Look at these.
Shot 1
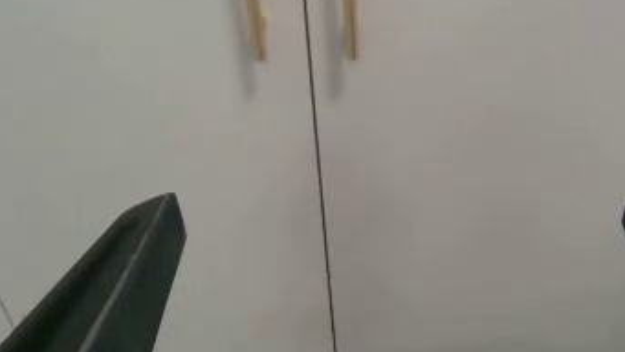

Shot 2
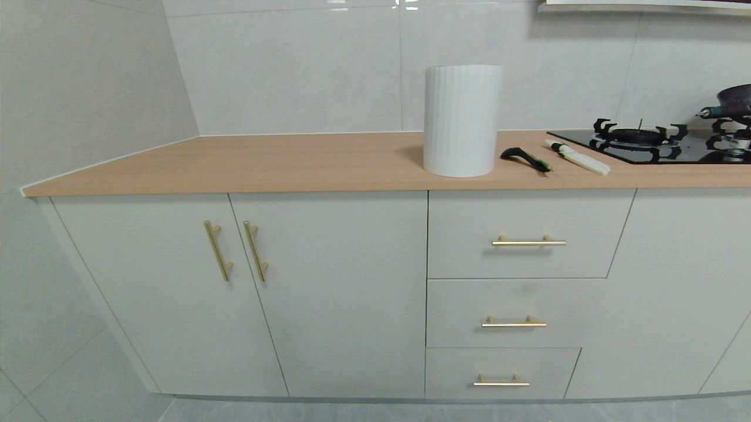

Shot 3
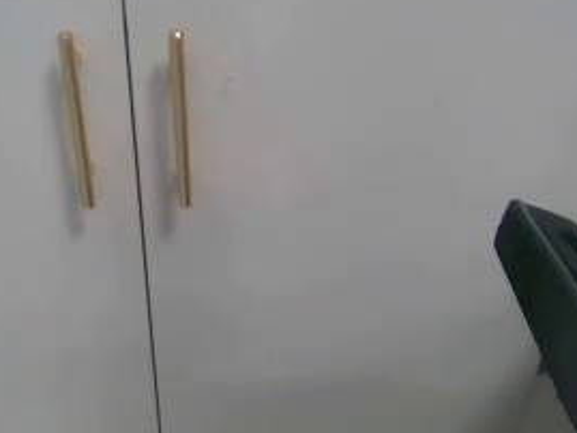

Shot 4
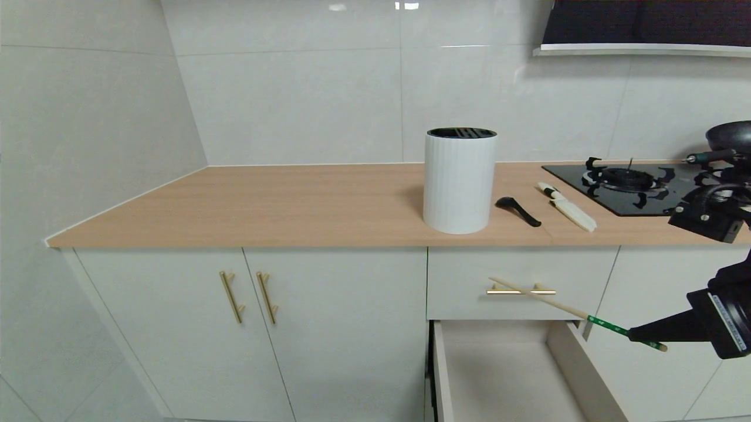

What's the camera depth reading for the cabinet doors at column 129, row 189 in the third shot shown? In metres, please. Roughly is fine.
Around 0.55 m.
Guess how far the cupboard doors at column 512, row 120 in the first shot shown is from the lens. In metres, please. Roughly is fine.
Around 0.54 m.
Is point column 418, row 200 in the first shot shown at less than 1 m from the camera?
Yes.
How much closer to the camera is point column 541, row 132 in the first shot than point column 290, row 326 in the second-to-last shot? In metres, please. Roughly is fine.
0.11 m.
